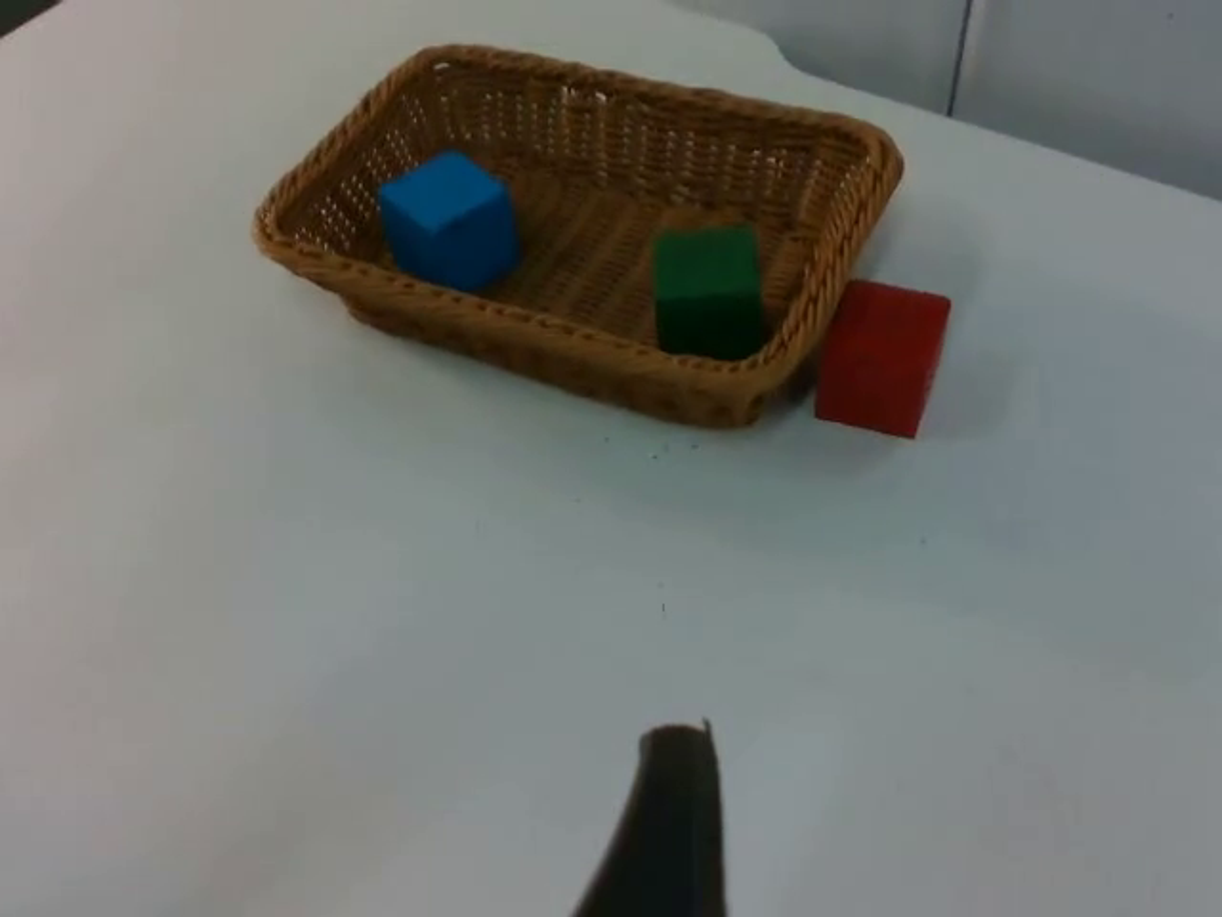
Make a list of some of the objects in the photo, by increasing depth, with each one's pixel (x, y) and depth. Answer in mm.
red block: [881, 352]; 518 mm
green block: [705, 281]; 533 mm
blue block: [449, 222]; 579 mm
brown wicker basket: [594, 163]; 662 mm

